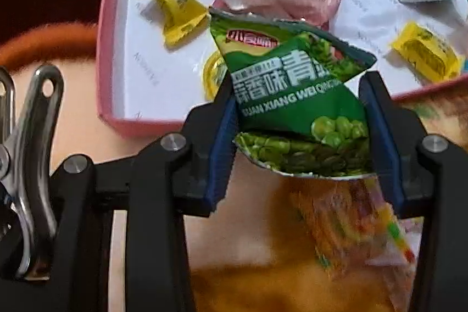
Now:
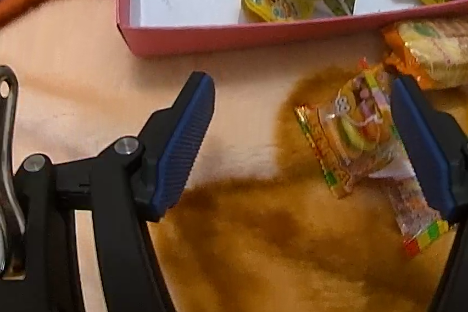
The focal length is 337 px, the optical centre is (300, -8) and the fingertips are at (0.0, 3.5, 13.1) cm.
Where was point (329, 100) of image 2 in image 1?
[324, 196]
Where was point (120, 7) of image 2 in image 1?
[101, 86]
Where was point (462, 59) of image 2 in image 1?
[462, 140]
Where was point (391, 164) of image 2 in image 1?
[386, 253]
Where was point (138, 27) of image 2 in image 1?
[119, 113]
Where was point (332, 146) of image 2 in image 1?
[327, 237]
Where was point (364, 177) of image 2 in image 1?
[359, 264]
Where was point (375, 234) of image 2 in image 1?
[369, 311]
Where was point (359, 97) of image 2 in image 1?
[355, 196]
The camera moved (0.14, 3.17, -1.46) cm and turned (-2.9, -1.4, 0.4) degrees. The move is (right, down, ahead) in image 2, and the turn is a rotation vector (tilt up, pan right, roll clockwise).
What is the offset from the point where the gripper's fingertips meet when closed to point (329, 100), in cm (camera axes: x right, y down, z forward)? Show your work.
Same point in image 1: (324, 196)
Lens distortion: too large to triangulate
Estimated depth ≈ 16.5 cm
Right of the camera ≈ 1.5 cm
Down from the camera ≈ 5.5 cm
Offset = (right, down, depth) − fingertips = (1.5, 5.5, 16.5) − (0.0, 3.5, 13.1) = (1.5, 2.0, 3.4) cm
Between the fingers? no
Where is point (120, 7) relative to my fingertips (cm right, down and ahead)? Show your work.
Same point in image 1: (101, 86)
Lens distortion: too large to triangulate
Estimated depth ≈ 14.4 cm
Right of the camera ≈ -8.5 cm
Down from the camera ≈ 0.7 cm
Offset = (right, down, depth) − fingertips = (-8.5, 0.7, 14.4) − (0.0, 3.5, 13.1) = (-8.5, -2.8, 1.3) cm
Between the fingers? no
